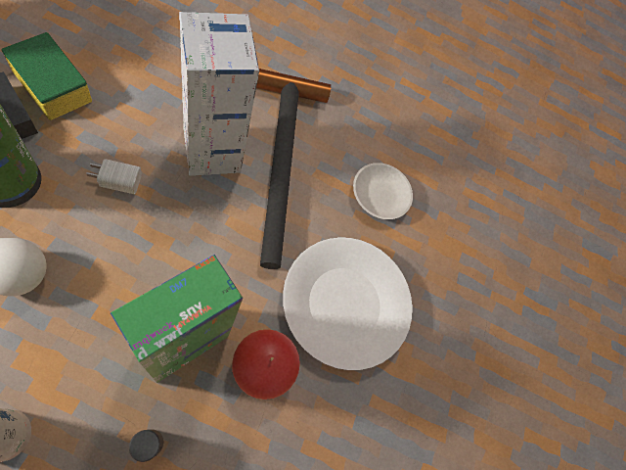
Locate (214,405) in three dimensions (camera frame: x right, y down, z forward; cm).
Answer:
(-10.4, 18.1, 49.5)

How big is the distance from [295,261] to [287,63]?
31.6cm

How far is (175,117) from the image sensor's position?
2.008 feet

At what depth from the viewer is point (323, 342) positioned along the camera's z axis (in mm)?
537

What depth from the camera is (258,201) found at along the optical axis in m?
0.595

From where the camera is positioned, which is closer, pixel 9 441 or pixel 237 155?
pixel 9 441

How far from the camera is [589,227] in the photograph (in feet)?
2.318

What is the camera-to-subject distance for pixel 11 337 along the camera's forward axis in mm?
475

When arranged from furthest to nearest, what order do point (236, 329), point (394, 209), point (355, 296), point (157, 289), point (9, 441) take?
point (394, 209)
point (355, 296)
point (236, 329)
point (9, 441)
point (157, 289)

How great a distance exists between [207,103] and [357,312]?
0.294 m

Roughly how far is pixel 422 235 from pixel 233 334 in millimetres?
283

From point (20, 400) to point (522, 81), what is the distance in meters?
0.839

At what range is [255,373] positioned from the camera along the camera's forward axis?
0.458 meters

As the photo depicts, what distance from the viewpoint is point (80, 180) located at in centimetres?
55.2

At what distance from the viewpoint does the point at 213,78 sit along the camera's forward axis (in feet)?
1.405

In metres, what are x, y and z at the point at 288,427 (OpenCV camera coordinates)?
(-0.027, 0.208, 0.504)

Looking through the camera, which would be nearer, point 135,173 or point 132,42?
point 135,173
